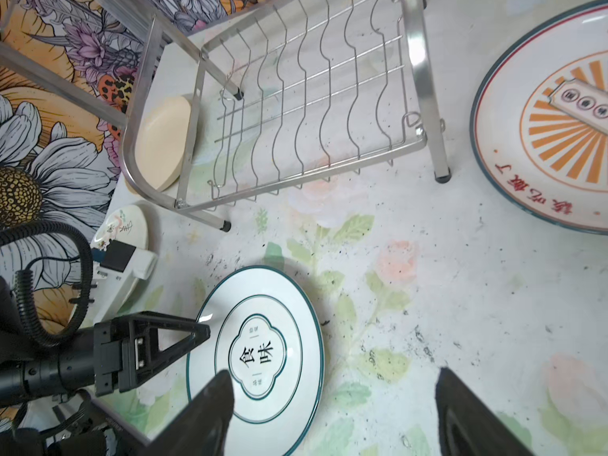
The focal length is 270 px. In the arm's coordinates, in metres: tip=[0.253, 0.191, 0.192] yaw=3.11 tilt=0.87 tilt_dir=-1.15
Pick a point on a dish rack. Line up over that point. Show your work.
Dish rack: pixel (303, 102)
Where the gripper would land: (420, 341)
Offset right in the image ≈ -0.140 m
Offset up in the image ≈ 0.307 m
Image right, in the arm's axes = (cos(yaw), sin(yaw)) = (cos(3.11), sin(3.11)) = (-1.000, 0.032)
Image up, in the arm's axes = (-sin(yaw), cos(yaw)) = (-0.032, -1.000)
Move = offset right · image right + offset up · image up = -0.140 · (-1.000, 0.032) + 0.307 · (-0.032, -1.000) = (0.130, -0.311) m
New position = tip + move = (0.253, 0.191) + (0.130, -0.311) = (0.383, -0.120) m
Length of the move = √(0.130² + (-0.311)²) = 0.337 m
Lined up before the move (within 0.02 m)? 0.337 ≥ 0.02, so no
